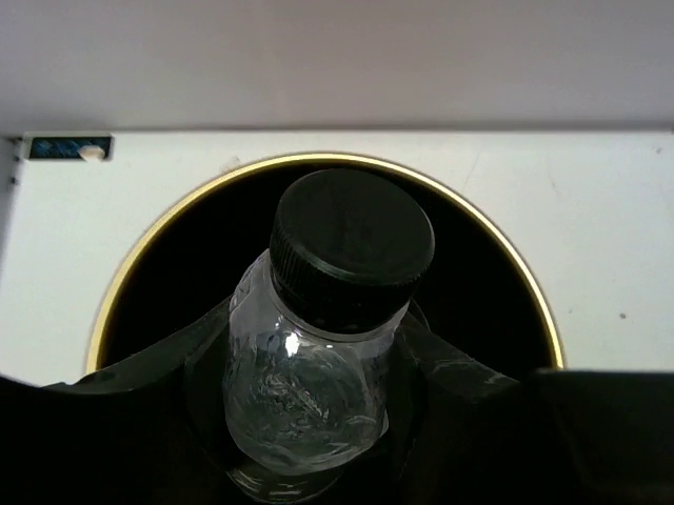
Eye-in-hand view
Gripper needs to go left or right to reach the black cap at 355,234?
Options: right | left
right
